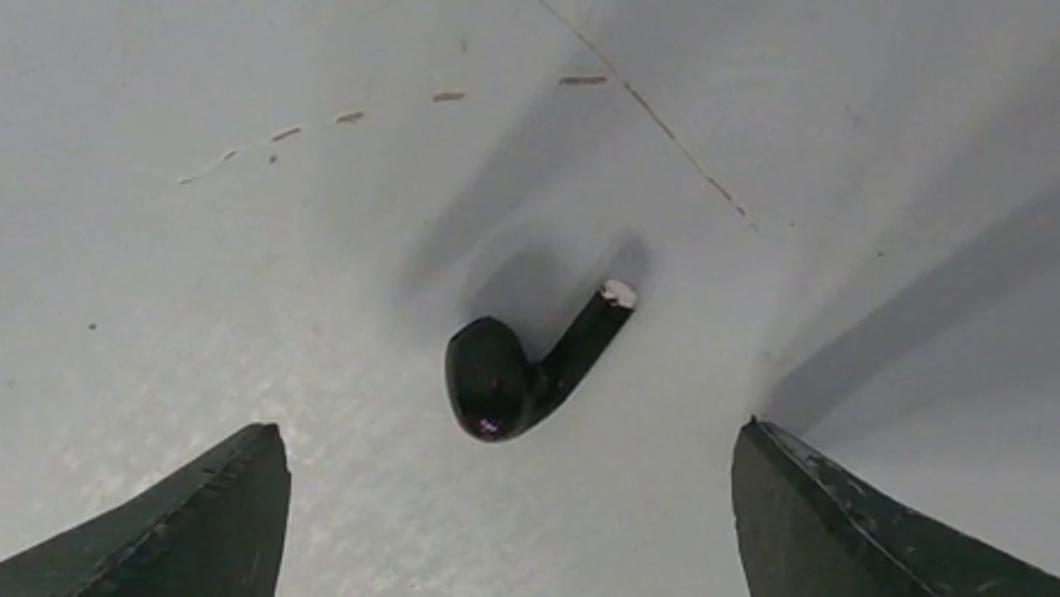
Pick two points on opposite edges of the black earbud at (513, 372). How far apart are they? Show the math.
True size ≈ 2.4 cm
Endpoints: (450, 391), (606, 346)
Size in pixels = √((606 − 450)² + (391 − 346)²) = 162 px
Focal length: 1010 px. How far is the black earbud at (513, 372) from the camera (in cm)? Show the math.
Distance = focal length × true size ÷ size in pixels = 1010 × 2.4 ÷ 162 = 15.0 cm
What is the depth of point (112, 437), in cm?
18.4
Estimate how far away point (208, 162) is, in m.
0.155
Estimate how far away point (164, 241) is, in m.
0.163
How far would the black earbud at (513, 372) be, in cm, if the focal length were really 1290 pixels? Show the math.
Distance = focal length × true size ÷ size in pixels = 1290 × 2.4 ÷ 162 = 19.1 cm
